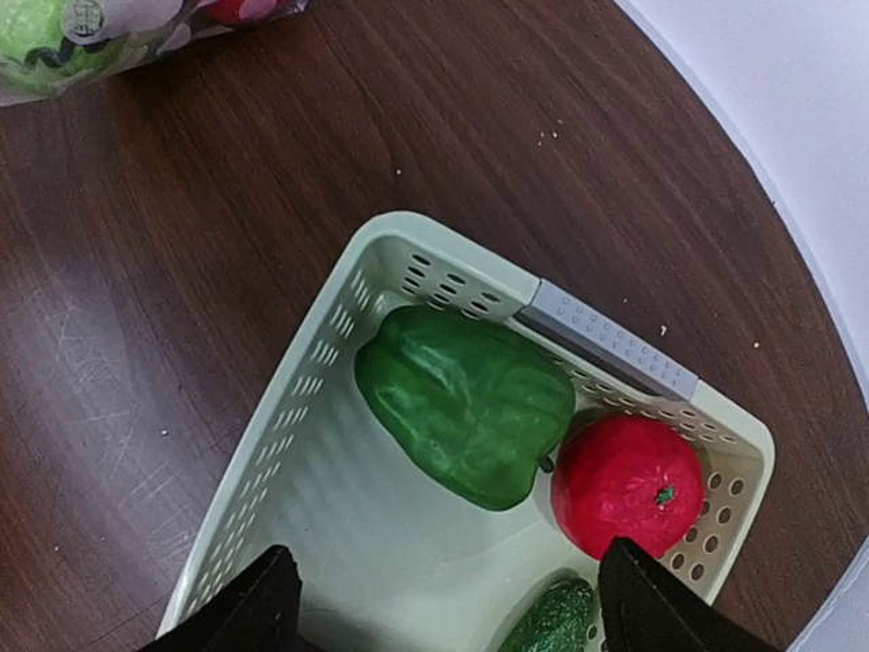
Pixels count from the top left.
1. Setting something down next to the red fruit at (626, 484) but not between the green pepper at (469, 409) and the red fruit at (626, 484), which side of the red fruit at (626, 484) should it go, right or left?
right
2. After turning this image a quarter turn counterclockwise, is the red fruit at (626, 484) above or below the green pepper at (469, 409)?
above
